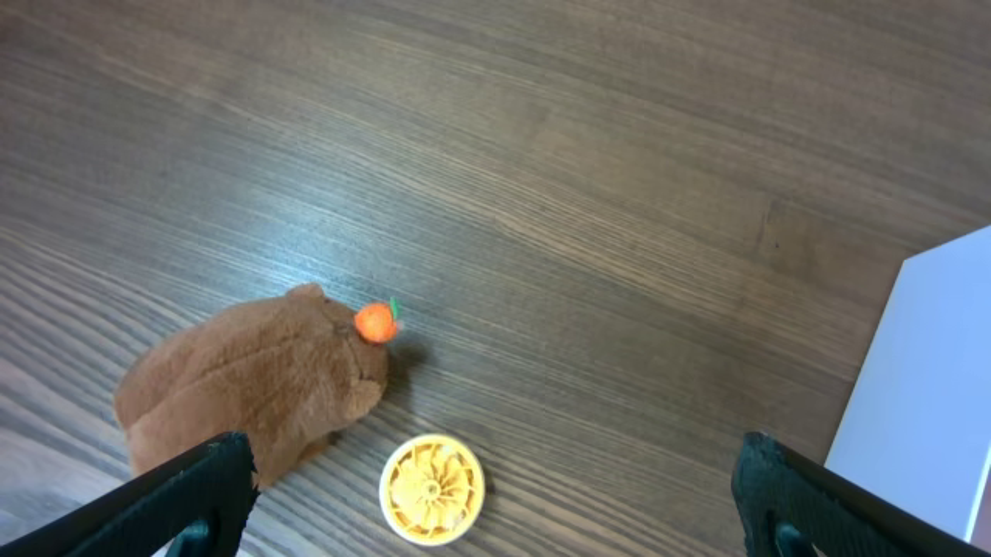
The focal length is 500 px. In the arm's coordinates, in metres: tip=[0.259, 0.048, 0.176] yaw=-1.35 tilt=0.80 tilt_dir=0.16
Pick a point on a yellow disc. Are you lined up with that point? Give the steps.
Yellow disc: at (431, 488)
Where the gripper would land if it went straight down: (473, 456)
Error right in the image ~ -0.021 m
Error up in the image ~ -0.015 m
Image right, in the arm's axes = (cos(yaw), sin(yaw)) = (cos(-1.35), sin(-1.35)) = (0.219, -0.976)
Image up, in the arm's axes = (-sin(yaw), cos(yaw)) = (0.976, 0.219)
Move = error right * image right + error up * image up = -0.021 * (0.219, -0.976) + (-0.015) * (0.976, 0.219) = (-0.019, 0.017) m
Goal = tip + move = (0.259, 0.048) + (-0.019, 0.017) = (0.240, 0.065) m
Length of the move = sqrt((-0.019)**2 + 0.017**2) = 0.025 m
Lined up (within 0.02 m)? 0.025 >= 0.02, so no
